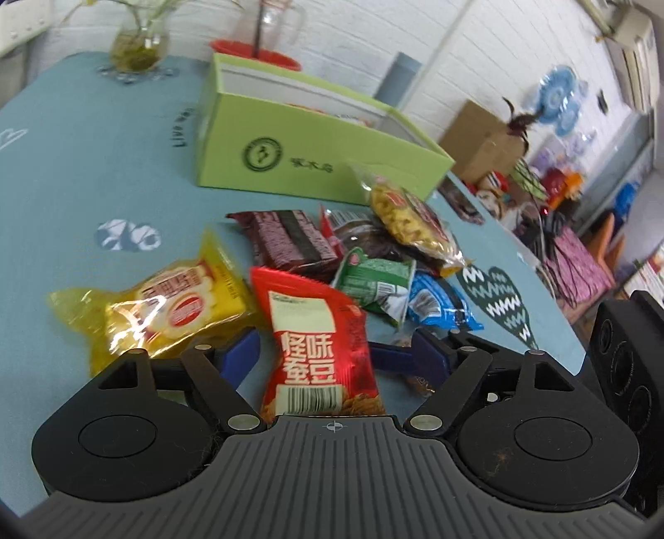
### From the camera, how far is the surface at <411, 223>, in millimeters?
253 millimetres

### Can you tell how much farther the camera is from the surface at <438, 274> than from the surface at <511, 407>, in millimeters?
226 millimetres

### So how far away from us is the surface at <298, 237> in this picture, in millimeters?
221 millimetres

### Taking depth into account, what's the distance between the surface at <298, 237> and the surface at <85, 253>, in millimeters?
156 millimetres

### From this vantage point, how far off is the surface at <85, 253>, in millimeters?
156 millimetres

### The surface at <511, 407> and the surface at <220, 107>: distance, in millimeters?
246 millimetres

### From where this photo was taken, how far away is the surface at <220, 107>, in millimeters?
203 millimetres

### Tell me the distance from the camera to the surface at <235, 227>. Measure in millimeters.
240 millimetres

